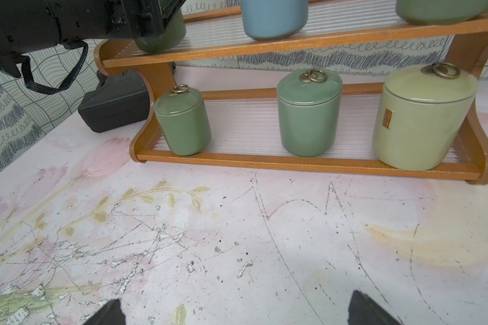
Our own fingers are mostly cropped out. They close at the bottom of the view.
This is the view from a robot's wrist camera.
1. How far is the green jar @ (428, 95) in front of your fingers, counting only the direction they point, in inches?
approximately 6.8 inches
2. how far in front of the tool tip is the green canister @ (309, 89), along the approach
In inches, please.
approximately 9.1 inches
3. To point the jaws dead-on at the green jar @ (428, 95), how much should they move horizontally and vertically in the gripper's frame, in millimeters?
185 millimeters right, 51 millimeters up
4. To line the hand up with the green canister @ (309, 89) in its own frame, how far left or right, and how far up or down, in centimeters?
8.6 centimeters right, 4.9 centimeters up
